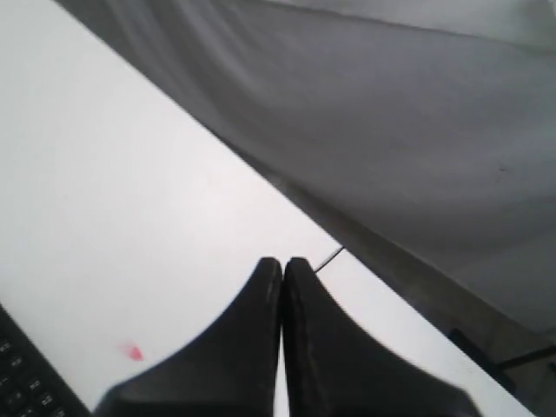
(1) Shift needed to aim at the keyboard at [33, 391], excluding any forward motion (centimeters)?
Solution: 22.7 left and 24.3 down
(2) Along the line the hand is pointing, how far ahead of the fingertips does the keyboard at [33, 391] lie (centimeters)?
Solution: 21.4
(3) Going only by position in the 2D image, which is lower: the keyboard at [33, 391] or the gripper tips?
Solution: the keyboard at [33, 391]
